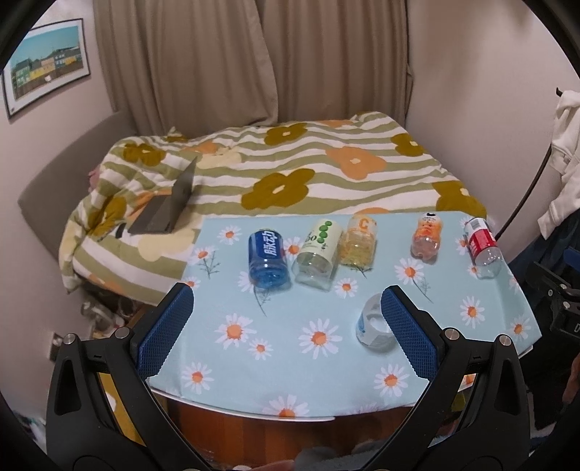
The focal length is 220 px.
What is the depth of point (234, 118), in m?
1.424
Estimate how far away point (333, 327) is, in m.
0.315
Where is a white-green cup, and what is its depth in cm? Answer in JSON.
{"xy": [318, 252], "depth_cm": 34.9}
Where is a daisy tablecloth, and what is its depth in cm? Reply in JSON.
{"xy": [290, 348], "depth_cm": 29.6}
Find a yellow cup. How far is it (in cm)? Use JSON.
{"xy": [359, 244], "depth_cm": 36.3}
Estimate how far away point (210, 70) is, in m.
1.174
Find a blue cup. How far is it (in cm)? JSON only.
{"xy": [267, 259], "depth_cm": 34.8}
